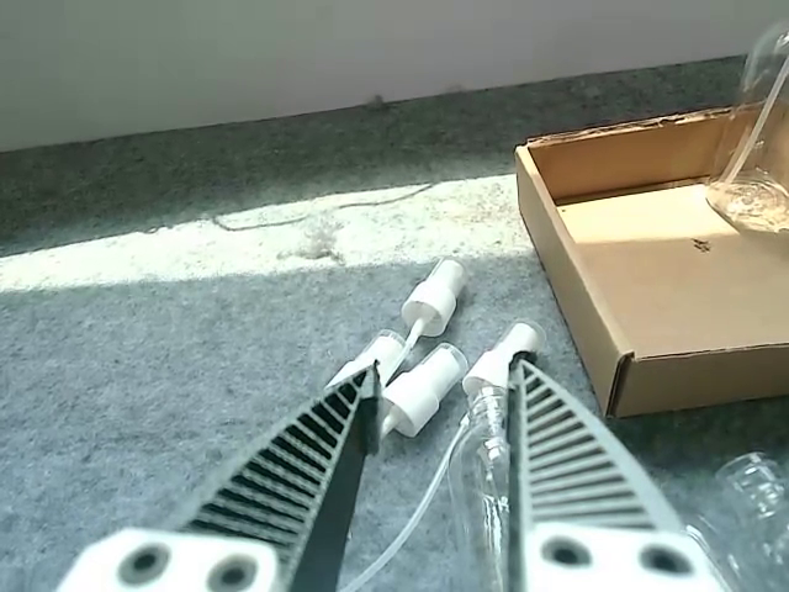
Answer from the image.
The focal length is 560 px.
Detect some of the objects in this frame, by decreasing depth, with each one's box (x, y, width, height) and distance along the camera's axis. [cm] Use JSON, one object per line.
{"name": "clear plastic bottle", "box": [708, 21, 81, 212], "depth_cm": 30.7}
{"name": "brown cardboard box", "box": [517, 111, 272, 305], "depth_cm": 26.5}
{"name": "clear plastic bottle", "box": [449, 386, 60, 206], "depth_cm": 22.4}
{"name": "clear plastic bottle", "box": [716, 453, 73, 138], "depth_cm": 20.4}

